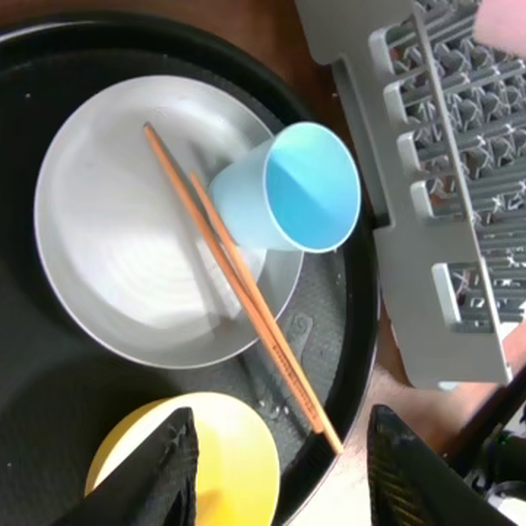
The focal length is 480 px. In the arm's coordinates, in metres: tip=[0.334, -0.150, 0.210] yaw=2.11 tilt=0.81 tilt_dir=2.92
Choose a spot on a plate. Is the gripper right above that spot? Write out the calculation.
Plate: at (140, 285)
Where the gripper would land: (59, 348)
Offset right in the picture ≈ 0.046 m
Offset up in the picture ≈ 0.039 m
Picture right, in the arm's axes = (cos(yaw), sin(yaw)) = (cos(2.11), sin(2.11)) = (-0.513, 0.858)
Picture up, in the arm's axes = (-sin(yaw), cos(yaw)) = (-0.858, -0.513)
Move = offset right × picture right + offset up × picture up = 0.046 × (-0.513, 0.858) + 0.039 × (-0.858, -0.513) = (-0.057, 0.019) m
Goal = tip + move = (0.334, -0.150) + (-0.057, 0.019) = (0.277, -0.131) m
Length of the move = √((-0.057)² + 0.019²) = 0.060 m
Lined up (within 0.02 m)? 0.060 ≥ 0.02, so no
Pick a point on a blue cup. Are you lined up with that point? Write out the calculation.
Blue cup: at (287, 195)
Where the gripper would land: (59, 348)
Offset right in the picture ≈ 0.121 m
Offset up in the picture ≈ 0.099 m
Picture right, in the arm's axes = (cos(yaw), sin(yaw)) = (cos(2.11), sin(2.11)) = (-0.513, 0.858)
Picture up, in the arm's axes = (-sin(yaw), cos(yaw)) = (-0.858, -0.513)
Move = offset right × picture right + offset up × picture up = 0.121 × (-0.513, 0.858) + 0.099 × (-0.858, -0.513) = (-0.147, 0.053) m
Goal = tip + move = (0.334, -0.150) + (-0.147, 0.053) = (0.187, -0.097) m
Length of the move = √((-0.147)² + 0.053²) = 0.156 m
Lined up (within 0.02 m)? 0.156 ≥ 0.02, so no
